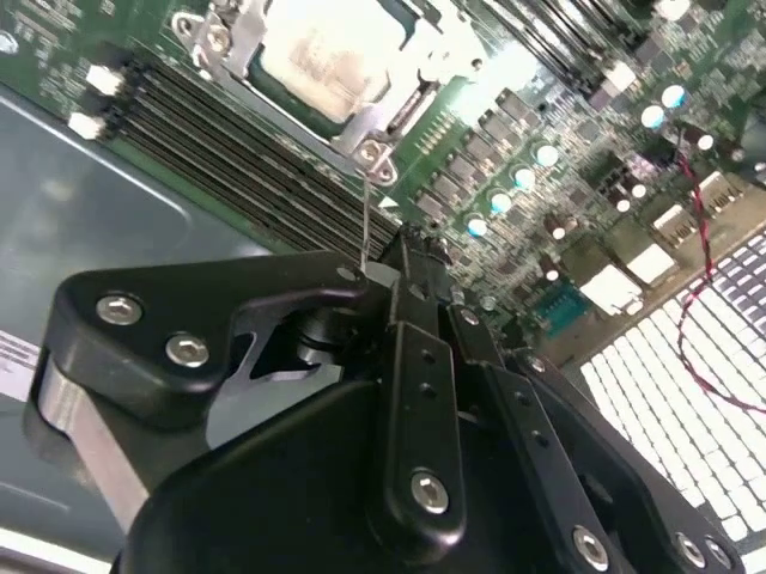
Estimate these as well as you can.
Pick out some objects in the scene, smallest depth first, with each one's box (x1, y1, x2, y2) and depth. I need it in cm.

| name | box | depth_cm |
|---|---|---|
| white plastic connector | [86, 65, 124, 97] | 16.9 |
| white plastic connector | [68, 112, 107, 140] | 17.7 |
| black memory slot | [145, 65, 396, 244] | 18.3 |
| cylindrical capacitor | [681, 122, 715, 151] | 18.6 |
| cylindrical capacitor | [533, 142, 559, 167] | 19.1 |
| cylindrical capacitor | [618, 173, 648, 199] | 19.6 |
| black memory slot | [136, 94, 361, 245] | 19.8 |
| black memory slot | [127, 110, 360, 257] | 19.9 |
| cylindrical capacitor | [607, 187, 631, 213] | 20.0 |
| green circuit board | [0, 0, 766, 336] | 20.1 |
| cylindrical capacitor | [543, 214, 566, 240] | 20.7 |
| cylindrical capacitor | [467, 214, 488, 238] | 20.8 |
| cylindrical capacitor | [539, 254, 560, 282] | 22.0 |

